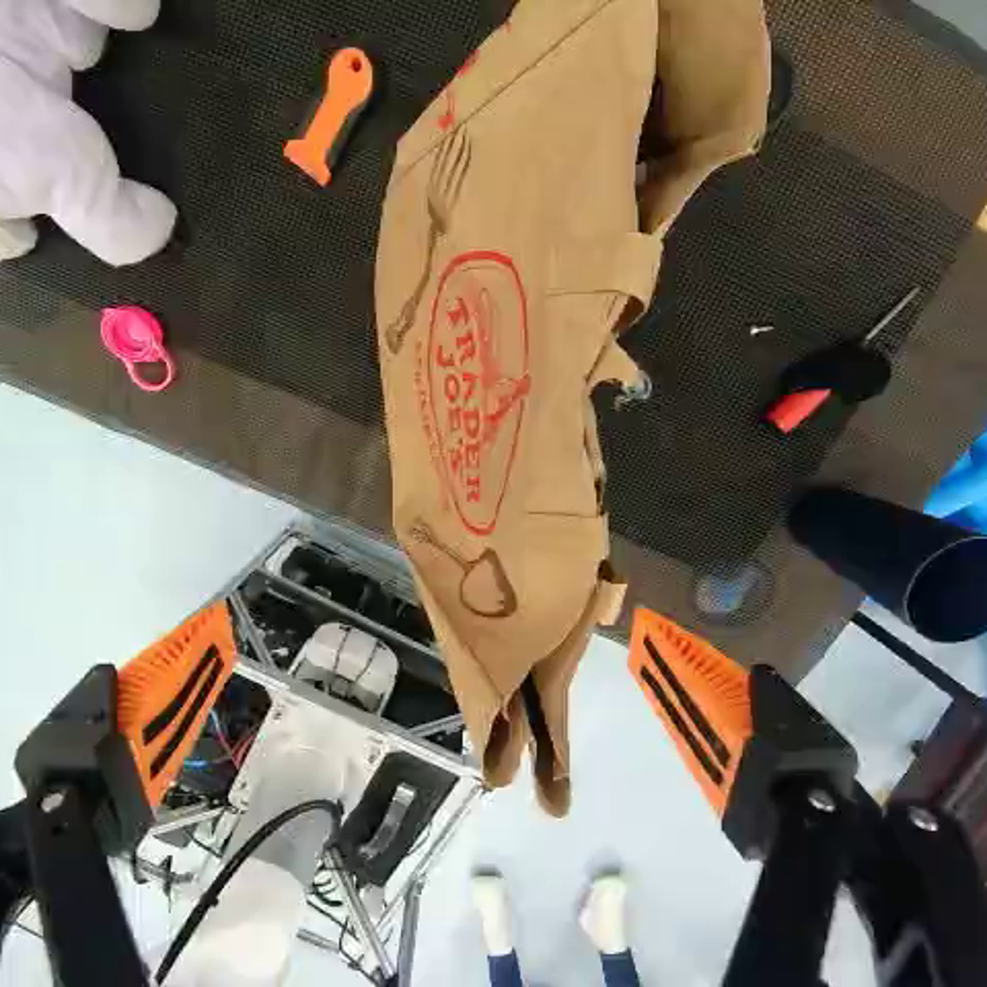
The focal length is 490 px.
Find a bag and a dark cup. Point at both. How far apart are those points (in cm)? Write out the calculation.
Bag: pixel (455, 432), depth: about 38.5 cm
Dark cup: pixel (866, 539), depth: about 41.0 cm
Difference in the image plane: about 36.1 cm
Depth difference = 41.0 - 38.5 = 2.5 cm
Total distance = sqrt(difference in the image plane^2 + depth difference^2) = sqrt(36.1^2 + 2.5^2) = 36.2 cm
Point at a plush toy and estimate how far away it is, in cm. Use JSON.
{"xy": [13, 124], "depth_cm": 34.8}
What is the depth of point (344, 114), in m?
0.419
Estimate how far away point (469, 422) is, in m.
0.357
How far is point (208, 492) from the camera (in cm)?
126.6
